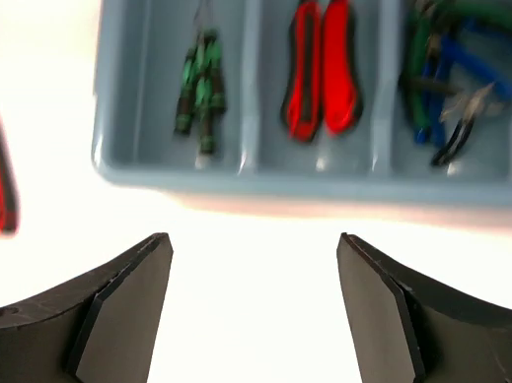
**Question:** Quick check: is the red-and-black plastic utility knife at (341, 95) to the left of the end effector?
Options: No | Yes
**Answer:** No

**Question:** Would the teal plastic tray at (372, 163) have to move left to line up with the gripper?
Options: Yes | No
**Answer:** Yes

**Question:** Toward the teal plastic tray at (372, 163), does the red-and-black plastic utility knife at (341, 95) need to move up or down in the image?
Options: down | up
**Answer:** down

